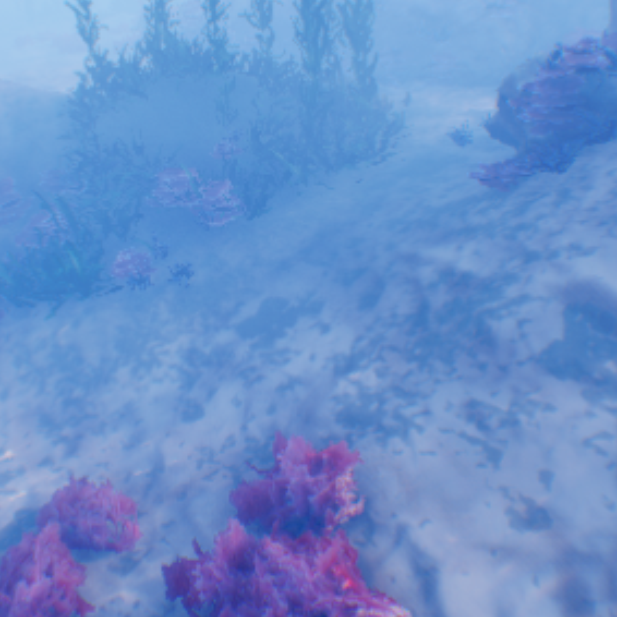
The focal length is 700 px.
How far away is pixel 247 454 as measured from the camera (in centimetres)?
1006

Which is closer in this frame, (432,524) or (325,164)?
(432,524)

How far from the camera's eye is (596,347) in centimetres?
890

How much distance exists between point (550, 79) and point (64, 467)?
9.87 meters

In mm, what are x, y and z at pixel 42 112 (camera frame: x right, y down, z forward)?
(-7292, -5359, 17740)

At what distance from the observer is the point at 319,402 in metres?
10.4

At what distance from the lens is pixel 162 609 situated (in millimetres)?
7807

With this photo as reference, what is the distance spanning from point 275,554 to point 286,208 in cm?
915

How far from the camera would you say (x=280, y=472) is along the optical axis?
868 centimetres

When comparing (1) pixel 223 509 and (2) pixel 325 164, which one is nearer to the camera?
(1) pixel 223 509

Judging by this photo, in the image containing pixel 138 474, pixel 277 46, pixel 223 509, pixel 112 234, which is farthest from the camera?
pixel 277 46

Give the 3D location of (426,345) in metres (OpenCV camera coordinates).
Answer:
(1.56, 0.43, 10.14)

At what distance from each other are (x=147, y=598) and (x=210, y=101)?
12034 millimetres

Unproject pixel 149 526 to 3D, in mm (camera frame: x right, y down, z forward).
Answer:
(-2101, 2724, 9293)

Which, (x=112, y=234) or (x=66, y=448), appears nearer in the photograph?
(x=66, y=448)

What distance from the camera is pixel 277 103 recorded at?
57.2 ft

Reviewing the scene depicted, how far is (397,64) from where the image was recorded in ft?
73.7

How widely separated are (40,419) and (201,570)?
20.3 ft

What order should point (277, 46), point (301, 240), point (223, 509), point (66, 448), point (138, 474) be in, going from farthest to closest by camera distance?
1. point (277, 46)
2. point (301, 240)
3. point (66, 448)
4. point (138, 474)
5. point (223, 509)

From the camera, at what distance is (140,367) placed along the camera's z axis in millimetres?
12661

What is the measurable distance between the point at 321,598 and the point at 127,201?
421 inches

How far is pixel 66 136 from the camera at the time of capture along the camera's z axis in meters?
16.8

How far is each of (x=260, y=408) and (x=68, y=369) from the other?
451cm
